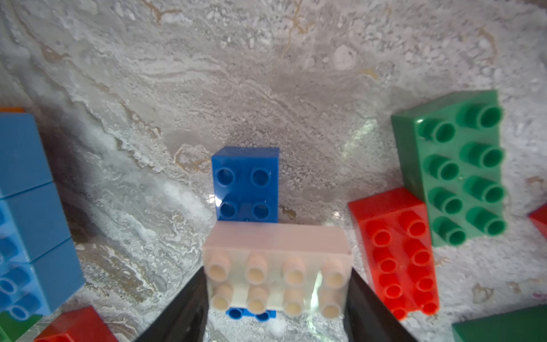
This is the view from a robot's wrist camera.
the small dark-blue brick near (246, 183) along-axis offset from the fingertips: 0.7 inches
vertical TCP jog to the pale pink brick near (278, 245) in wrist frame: up by 0.9 inches
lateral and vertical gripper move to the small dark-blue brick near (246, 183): left by 0.6 inches, up by 1.6 inches
